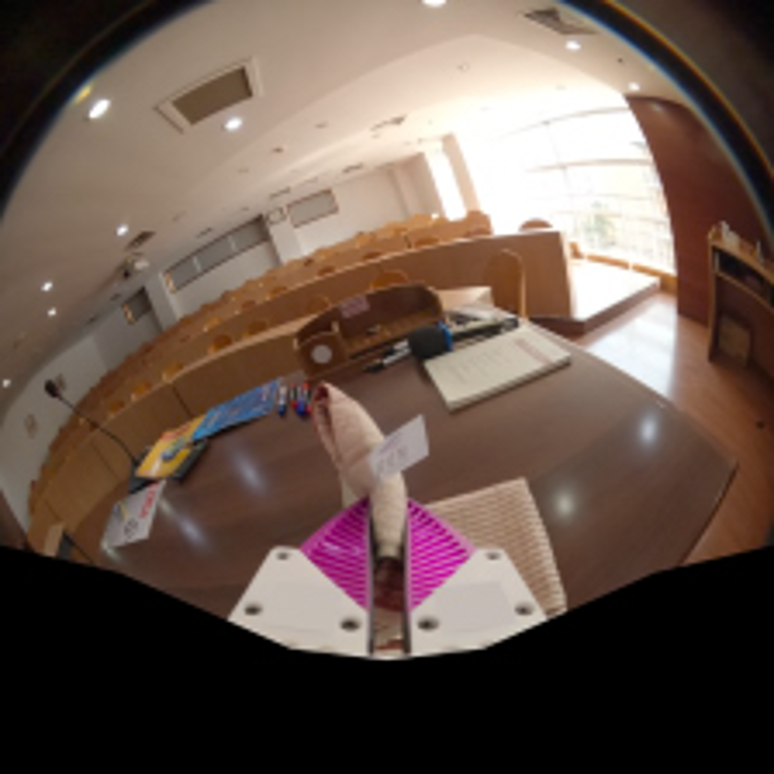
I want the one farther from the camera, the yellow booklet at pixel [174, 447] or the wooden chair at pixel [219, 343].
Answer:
The wooden chair.
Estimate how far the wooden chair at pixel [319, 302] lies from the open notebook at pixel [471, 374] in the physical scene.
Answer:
2.473m.
